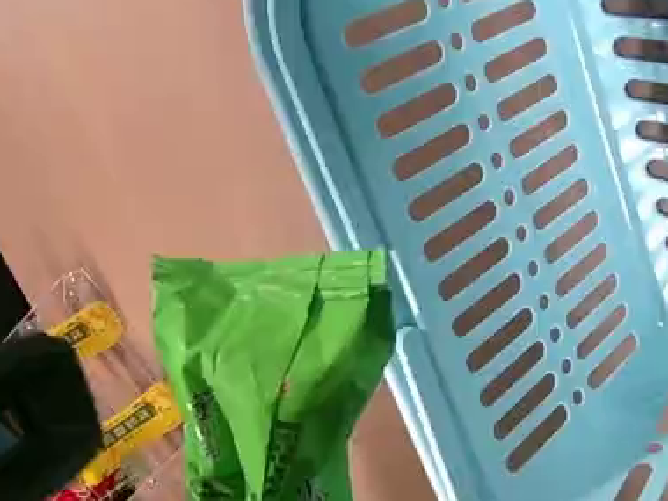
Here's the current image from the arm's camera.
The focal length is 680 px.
From the lens, the green snack at x=269, y=387 is about 14.2 cm away.
Between the point at x=21, y=208 and the point at x=580, y=11, the lens is nearest to the point at x=580, y=11.
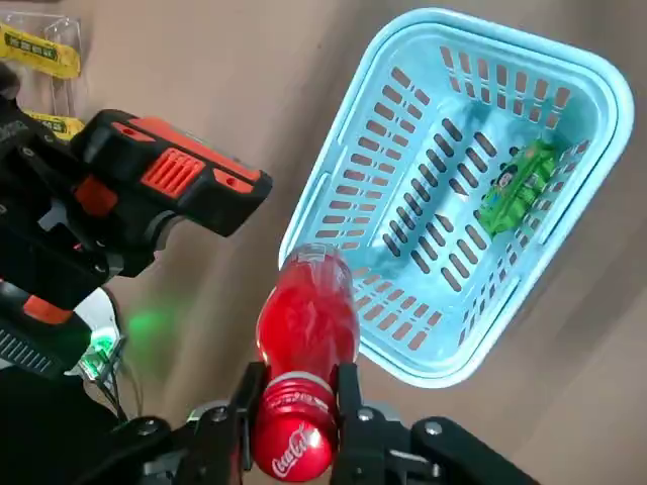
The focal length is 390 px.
From the lens, the cola at x=305, y=324 is about 16.0 cm away.
Between the point at x=474, y=76 and the point at x=62, y=324, the lens is nearest to the point at x=62, y=324.
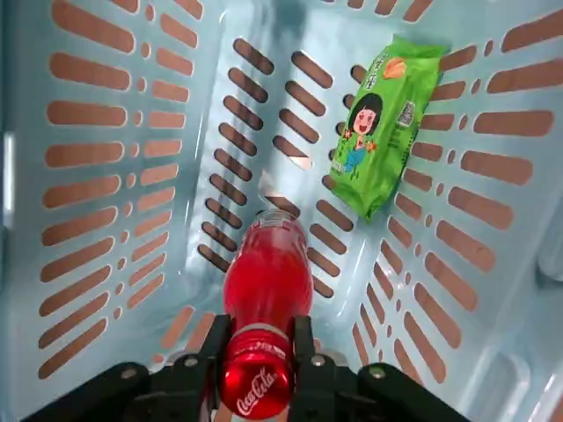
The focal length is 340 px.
From the lens, the point at x=454, y=62 is about 20.4 cm away.
Between the green snack at x=383, y=123 and the point at x=126, y=125, the lens is nearest to the point at x=126, y=125.
